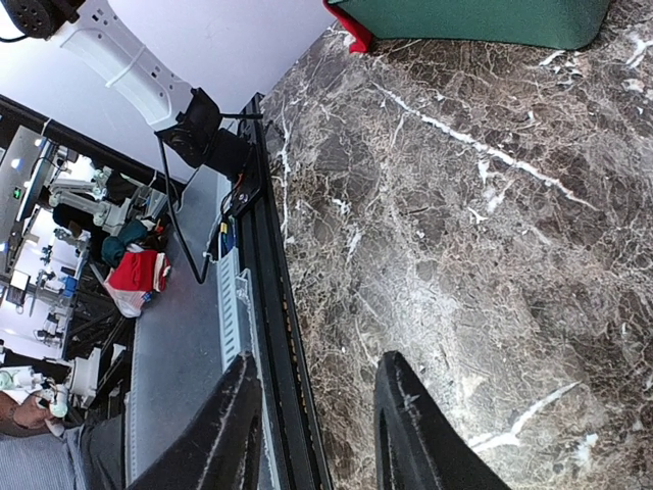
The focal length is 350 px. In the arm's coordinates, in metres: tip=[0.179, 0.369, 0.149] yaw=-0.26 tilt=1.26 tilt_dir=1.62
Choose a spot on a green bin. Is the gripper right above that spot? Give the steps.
Green bin: at (561, 25)
Where the gripper would land: (495, 392)
Offset right in the picture ≈ 0.134 m
Offset up in the picture ≈ 0.205 m
Picture right, in the arm's axes = (cos(yaw), sin(yaw)) = (cos(-0.26), sin(-0.26)) = (0.966, -0.257)
Picture up, in the arm's axes = (-sin(yaw), cos(yaw)) = (0.257, 0.966)
Move = offset right × picture right + offset up × picture up = 0.134 × (0.966, -0.257) + 0.205 × (0.257, 0.966) = (0.182, 0.164) m
Target = tip + move = (0.179, 0.369) + (0.182, 0.164) = (0.361, 0.533) m
Length of the move = √(0.182² + 0.164²) = 0.245 m
Lined up (within 0.02 m)? 0.245 ≥ 0.02, so no
